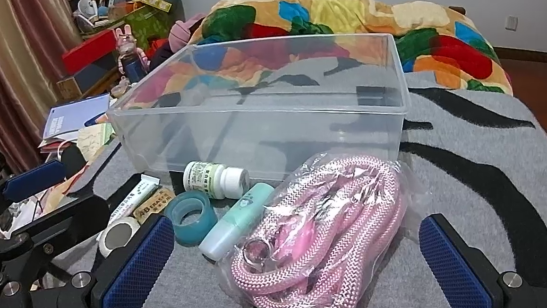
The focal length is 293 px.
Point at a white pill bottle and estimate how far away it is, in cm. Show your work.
Position in the image: (214, 179)
Edge pixels: (212, 198), (219, 164)
Apparent size = sqrt((219 - 212)^2 + (198 - 164)^2) = 35 px
Physical size: about 2.7 cm
Depth = focal length * physical size / apparent size = 293 * 2.7 / 35 = 22.6 cm
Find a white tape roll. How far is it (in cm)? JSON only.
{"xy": [118, 236], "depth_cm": 18.5}
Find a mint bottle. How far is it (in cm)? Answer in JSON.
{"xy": [237, 220], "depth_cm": 19.4}
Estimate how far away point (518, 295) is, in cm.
5.2
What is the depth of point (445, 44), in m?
0.614
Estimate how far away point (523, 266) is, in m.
0.133
